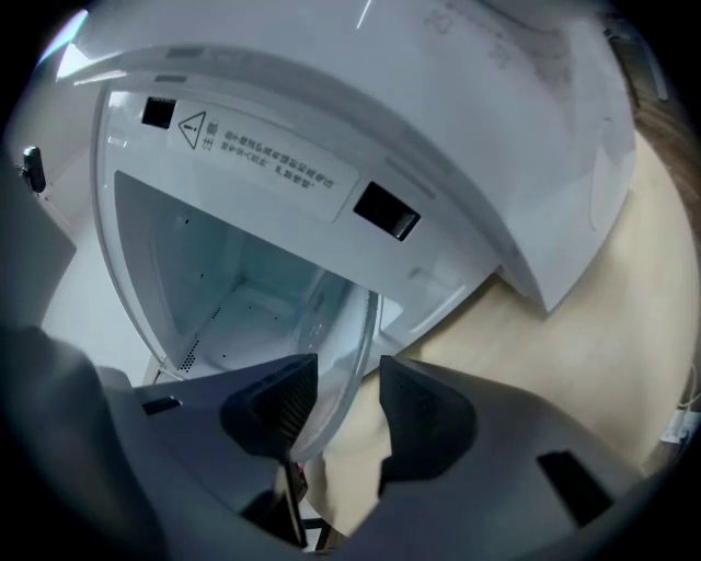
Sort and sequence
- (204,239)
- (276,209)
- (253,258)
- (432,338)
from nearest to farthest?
(276,209) → (432,338) → (204,239) → (253,258)

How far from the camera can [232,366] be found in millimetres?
219

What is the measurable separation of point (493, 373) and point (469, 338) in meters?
0.025

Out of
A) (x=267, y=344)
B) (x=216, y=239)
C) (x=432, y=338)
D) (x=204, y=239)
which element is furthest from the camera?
(x=267, y=344)

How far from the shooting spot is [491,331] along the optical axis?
7.4 centimetres

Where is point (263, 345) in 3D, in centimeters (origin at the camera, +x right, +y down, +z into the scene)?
(-17.2, 13.9, 28.4)

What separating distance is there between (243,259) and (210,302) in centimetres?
11.5

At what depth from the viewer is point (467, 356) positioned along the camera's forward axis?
0.264 feet

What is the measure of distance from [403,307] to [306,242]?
0.182 feet

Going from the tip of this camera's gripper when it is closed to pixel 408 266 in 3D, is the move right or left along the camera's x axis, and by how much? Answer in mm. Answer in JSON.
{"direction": "right", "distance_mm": 30}

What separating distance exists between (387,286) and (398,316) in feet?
0.074

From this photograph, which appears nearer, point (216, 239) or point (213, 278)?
point (216, 239)

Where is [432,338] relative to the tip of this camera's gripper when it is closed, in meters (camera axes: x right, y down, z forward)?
(0.065, -0.007, 0.001)

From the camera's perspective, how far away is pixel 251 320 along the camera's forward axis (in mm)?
311

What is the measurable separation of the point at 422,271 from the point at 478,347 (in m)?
0.062

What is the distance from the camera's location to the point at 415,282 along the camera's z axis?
0.230ft

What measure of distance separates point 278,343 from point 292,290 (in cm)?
13.8

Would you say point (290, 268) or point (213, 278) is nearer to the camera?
point (213, 278)

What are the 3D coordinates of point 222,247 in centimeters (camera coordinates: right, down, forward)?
(-22.0, -4.6, 23.7)

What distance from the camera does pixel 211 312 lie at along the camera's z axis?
250 millimetres

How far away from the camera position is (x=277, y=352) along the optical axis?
0.287 m

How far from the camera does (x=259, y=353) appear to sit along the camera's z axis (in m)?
0.266

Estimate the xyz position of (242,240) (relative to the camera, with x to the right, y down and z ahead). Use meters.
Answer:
(-0.214, -0.066, 0.286)

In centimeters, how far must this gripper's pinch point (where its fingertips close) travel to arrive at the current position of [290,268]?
29.7

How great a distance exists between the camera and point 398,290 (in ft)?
0.240

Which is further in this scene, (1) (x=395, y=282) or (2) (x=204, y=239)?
(2) (x=204, y=239)

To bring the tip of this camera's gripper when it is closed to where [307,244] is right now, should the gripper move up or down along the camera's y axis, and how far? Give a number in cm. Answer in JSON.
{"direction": "up", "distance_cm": 6.4}
